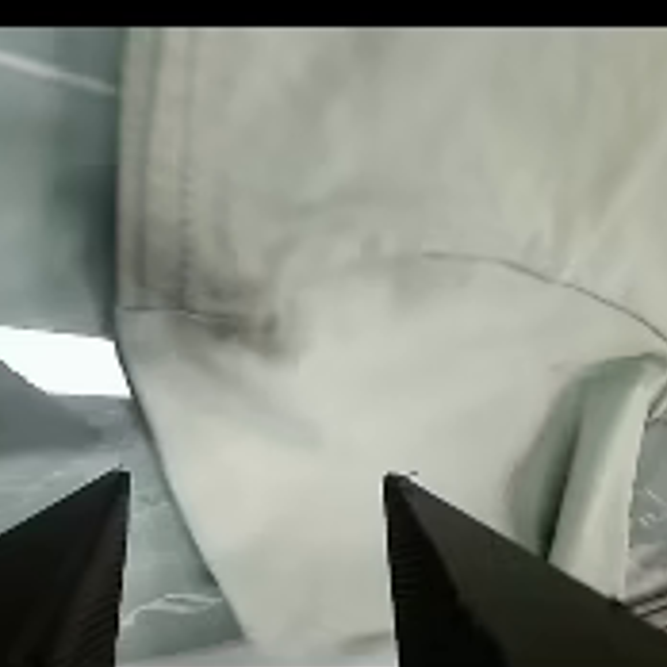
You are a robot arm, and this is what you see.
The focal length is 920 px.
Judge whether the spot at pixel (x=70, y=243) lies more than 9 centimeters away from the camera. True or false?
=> True.
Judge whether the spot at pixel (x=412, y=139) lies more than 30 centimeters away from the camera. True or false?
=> False.
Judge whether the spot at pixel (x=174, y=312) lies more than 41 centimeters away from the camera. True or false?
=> False.
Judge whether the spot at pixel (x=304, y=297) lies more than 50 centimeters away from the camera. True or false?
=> False.
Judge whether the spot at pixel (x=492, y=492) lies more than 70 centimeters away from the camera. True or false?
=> False.
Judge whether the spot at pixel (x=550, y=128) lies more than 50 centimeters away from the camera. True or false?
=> False.
